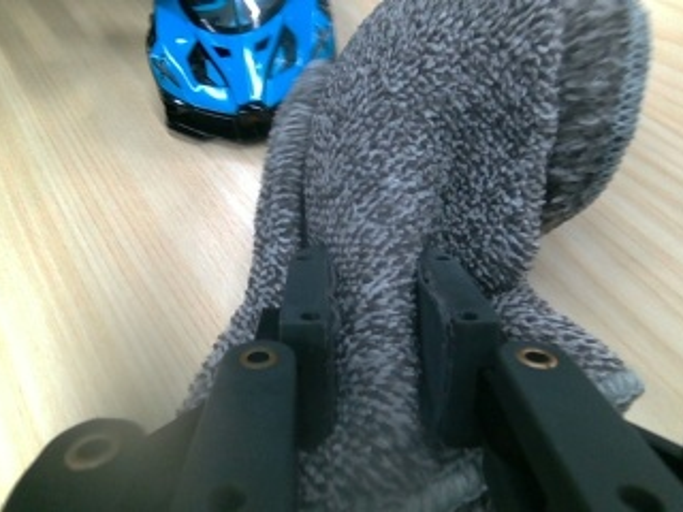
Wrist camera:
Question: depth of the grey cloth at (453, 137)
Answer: 8.5 centimetres

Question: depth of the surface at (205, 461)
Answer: 4.6 centimetres

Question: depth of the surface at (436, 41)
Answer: 8.3 centimetres

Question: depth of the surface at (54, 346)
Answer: 13.7 centimetres

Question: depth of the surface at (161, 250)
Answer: 15.0 centimetres

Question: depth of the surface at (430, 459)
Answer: 7.1 centimetres

